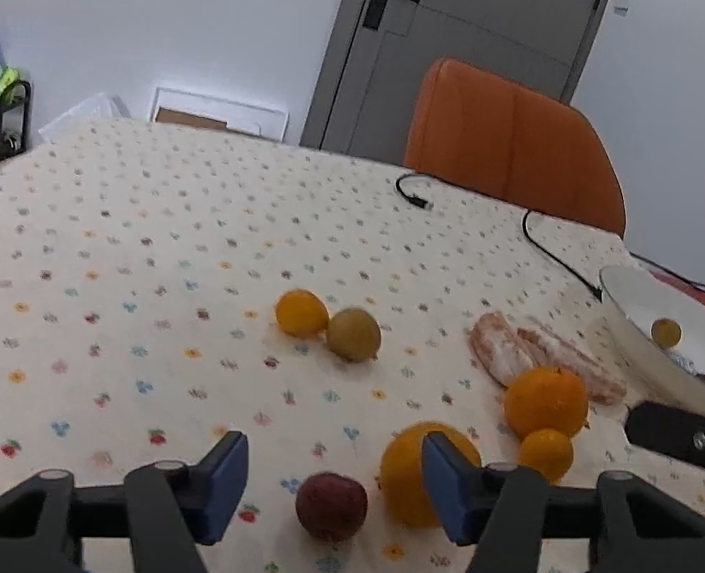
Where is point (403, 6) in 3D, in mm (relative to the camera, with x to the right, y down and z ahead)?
(176, -944, 1588)

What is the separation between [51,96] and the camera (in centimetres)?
158.6

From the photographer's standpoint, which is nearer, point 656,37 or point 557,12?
point 656,37

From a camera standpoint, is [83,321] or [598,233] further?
[598,233]

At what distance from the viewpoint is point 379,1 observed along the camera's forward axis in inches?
61.98

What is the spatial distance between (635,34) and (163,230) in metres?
1.734

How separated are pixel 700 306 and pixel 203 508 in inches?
20.62

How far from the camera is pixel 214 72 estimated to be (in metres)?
1.648

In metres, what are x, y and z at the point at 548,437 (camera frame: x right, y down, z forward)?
(0.090, 0.068, 0.223)

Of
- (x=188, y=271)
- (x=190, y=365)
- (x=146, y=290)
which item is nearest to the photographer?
(x=190, y=365)

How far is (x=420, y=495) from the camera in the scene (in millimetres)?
173

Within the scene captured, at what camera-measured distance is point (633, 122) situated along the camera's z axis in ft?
4.680

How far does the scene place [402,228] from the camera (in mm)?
450

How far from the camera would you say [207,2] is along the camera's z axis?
152.4 cm

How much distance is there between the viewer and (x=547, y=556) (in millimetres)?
183

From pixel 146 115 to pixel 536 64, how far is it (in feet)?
4.603

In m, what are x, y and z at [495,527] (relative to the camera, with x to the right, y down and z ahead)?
(0.023, 0.038, 0.075)

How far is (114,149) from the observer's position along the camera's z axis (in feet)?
1.447

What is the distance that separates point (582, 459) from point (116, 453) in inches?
8.79

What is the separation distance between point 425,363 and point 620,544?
0.730 feet

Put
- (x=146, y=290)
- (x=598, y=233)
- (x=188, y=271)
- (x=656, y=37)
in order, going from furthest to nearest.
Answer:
(x=656, y=37), (x=598, y=233), (x=188, y=271), (x=146, y=290)

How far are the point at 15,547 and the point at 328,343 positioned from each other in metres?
0.211

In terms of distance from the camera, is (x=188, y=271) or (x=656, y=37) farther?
(x=656, y=37)
